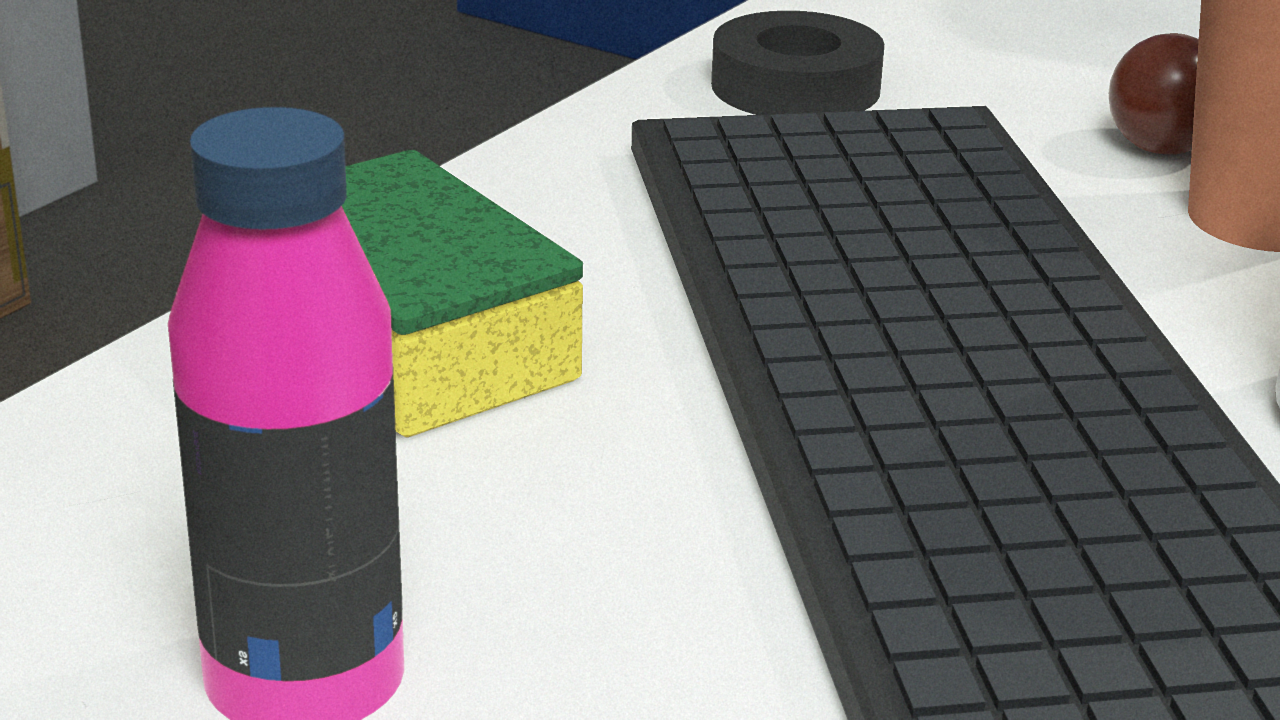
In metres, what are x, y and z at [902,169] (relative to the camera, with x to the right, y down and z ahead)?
(0.087, -0.063, 0.686)

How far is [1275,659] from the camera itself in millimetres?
462

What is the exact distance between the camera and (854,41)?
78.1 centimetres

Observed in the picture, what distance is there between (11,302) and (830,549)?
1.931 meters

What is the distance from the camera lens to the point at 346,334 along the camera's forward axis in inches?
16.40

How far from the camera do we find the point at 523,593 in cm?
50.5

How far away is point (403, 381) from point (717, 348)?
9.4 cm

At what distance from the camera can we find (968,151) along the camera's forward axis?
0.703 metres

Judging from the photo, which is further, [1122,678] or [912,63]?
[912,63]

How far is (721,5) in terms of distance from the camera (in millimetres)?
2869

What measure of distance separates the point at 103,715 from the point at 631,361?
0.201m

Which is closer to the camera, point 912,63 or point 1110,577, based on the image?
point 1110,577

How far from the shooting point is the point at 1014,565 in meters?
0.490

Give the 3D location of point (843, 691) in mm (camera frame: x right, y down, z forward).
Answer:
(46, 74, 465)

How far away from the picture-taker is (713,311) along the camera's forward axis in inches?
23.77

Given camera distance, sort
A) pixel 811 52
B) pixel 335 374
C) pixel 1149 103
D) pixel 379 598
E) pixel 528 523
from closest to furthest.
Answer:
pixel 335 374 < pixel 379 598 < pixel 528 523 < pixel 1149 103 < pixel 811 52

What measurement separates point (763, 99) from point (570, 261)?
210 millimetres
